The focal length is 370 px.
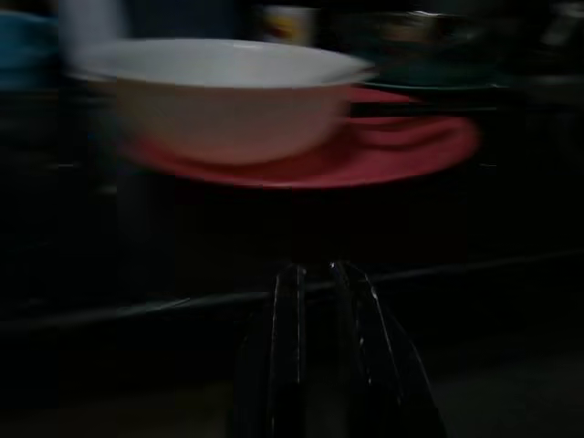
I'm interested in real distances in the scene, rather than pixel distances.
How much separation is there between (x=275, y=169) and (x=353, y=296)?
0.125 meters

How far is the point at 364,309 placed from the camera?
0.080 metres

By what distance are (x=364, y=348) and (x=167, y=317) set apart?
67 mm

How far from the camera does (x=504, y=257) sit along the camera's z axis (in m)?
0.142

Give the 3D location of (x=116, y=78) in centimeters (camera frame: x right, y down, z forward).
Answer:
(-7.6, -5.6, 15.4)

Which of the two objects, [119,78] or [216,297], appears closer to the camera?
[216,297]

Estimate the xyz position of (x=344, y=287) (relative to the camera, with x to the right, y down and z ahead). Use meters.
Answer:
(0.011, 0.018, 0.089)

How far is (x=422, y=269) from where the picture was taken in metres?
0.130

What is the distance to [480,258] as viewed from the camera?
0.455 feet

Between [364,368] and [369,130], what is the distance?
0.212m

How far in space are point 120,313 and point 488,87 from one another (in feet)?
1.326

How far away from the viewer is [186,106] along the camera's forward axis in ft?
0.503

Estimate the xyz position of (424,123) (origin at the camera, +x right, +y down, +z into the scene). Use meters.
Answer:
(0.089, -0.062, 0.256)

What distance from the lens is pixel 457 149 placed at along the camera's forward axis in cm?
19.7

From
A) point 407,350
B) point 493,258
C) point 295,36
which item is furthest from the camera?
point 295,36

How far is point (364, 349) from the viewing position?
0.071 meters

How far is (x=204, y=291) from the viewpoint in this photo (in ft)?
0.387

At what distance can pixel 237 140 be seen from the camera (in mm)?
169

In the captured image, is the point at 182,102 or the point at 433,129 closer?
the point at 182,102

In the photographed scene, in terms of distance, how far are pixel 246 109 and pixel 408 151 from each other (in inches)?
4.50

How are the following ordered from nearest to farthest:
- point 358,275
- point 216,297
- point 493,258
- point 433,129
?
1. point 358,275
2. point 216,297
3. point 493,258
4. point 433,129

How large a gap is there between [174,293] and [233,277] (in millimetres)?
19

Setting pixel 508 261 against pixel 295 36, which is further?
pixel 295 36
